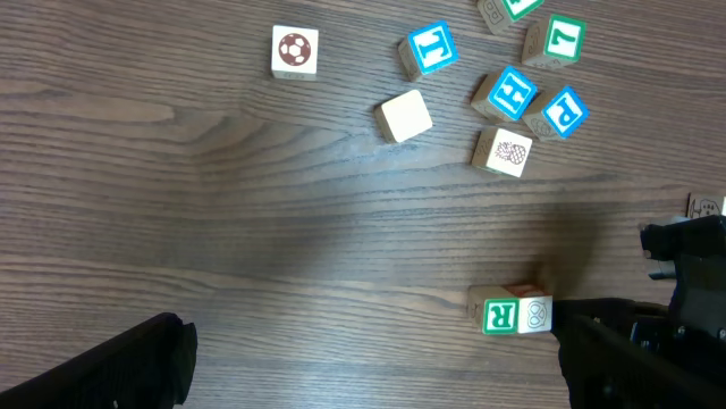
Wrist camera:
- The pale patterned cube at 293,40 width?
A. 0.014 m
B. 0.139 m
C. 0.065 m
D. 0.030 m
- D
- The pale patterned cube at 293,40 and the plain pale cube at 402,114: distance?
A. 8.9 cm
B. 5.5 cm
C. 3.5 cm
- A
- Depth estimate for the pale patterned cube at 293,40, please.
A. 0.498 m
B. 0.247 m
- B
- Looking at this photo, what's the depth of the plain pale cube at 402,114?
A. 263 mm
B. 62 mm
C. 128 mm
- A
